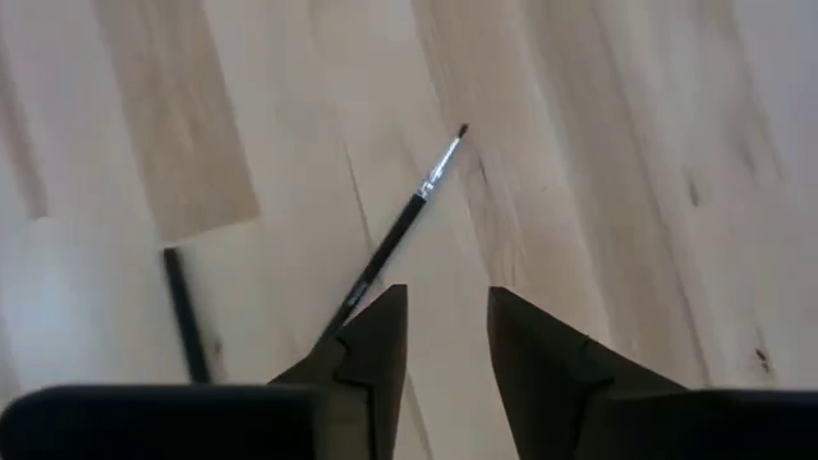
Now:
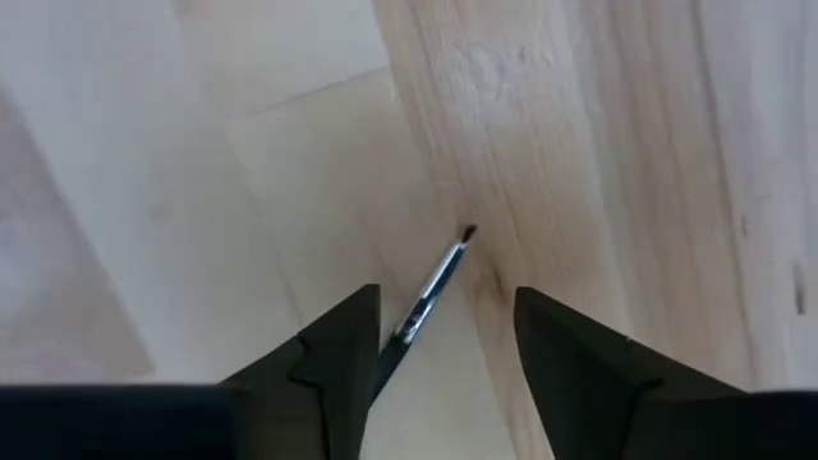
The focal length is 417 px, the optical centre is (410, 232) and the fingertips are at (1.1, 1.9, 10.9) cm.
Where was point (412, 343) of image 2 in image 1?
[426, 201]
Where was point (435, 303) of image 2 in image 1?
[441, 177]
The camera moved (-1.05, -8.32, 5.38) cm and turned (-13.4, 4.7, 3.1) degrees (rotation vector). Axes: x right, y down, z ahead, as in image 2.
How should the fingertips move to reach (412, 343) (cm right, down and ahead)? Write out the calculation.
Same point in image 1: (426, 201)
Lens distortion: small
With the camera's turn undone = (426, 201) rotated by (13.4, -4.7, -3.1) degrees = (387, 99)
Disparity in y = 99 − 343 = -244 px
Pixels from centre = 99 − 232 = -133 px
Depth = (focal length × move down − pixels from centre × move ahead) / disparity = (417 × (-8.32) − (-133) × 5.38) / (-244) = (-3469.44 − (-715.54)) / (-244) = -2753.9 / (-244) = 11.3 cm
Right of the camera = (x − centre x) × depth / focal length = (412 − 410) × 11.3 / 417 = 0.1 cm
Down from the camera = (y − centre y) × depth / focal length = (343 − 232) × 11.3 / 417 = 3.0 cm
From the fingertips = (right, down, depth) − fingertips = (0.1, 3.0, 11.3) − (1.1, 1.9, 10.9) = (-1.0, 1.1, 0.4) cm
Between the fingers? maybe
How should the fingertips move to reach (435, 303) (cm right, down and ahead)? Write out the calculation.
Same point in image 1: (441, 177)
Lens distortion: small
With the camera's turn undone = (441, 177) rotated by (13.4, -4.7, -3.1) degrees = (401, 72)
Disparity in y = 72 − 303 = -231 px
Pixels from centre = 72 − 232 = -160 px
Depth = (focal length × move down − pixels from centre × move ahead) / disparity = (417 × (-8.32) − (-160) × 5.38) / (-231) = (-3469.44 − (-860.8)) / (-231) = -2608.64 / (-231) = 11.3 cm
Right of the camera = (x − centre x) × depth / focal length = (435 − 410) × 11.3 / 417 = 0.7 cm
Down from the camera = (y − centre y) × depth / focal length = (303 − 232) × 11.3 / 417 = 1.9 cm
From the fingertips = (right, down, depth) − fingertips = (0.7, 1.9, 11.3) − (1.1, 1.9, 10.9) = (-0.4, 0.0, 0.4) cm
Between the fingers? yes
